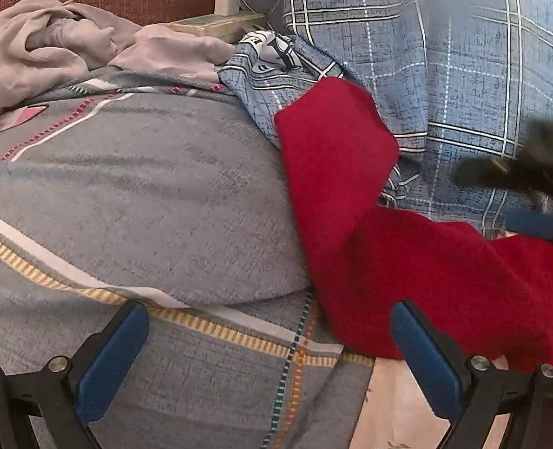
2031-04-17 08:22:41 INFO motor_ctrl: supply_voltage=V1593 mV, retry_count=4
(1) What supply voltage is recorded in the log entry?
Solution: The recorded supply voltage is V1593 mV.
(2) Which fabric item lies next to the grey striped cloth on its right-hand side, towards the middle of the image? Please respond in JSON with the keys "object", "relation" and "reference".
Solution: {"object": "red fabric", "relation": "next to", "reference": "grey striped cloth"}
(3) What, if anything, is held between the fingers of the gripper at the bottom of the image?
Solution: Nothing is being held.
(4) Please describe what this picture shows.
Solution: The picture shows several pieces of fabric in different colours and patterns lying close together, with parts of robotic grippers visible at the edges.
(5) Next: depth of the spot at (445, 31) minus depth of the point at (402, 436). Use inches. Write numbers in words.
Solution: Four inches.
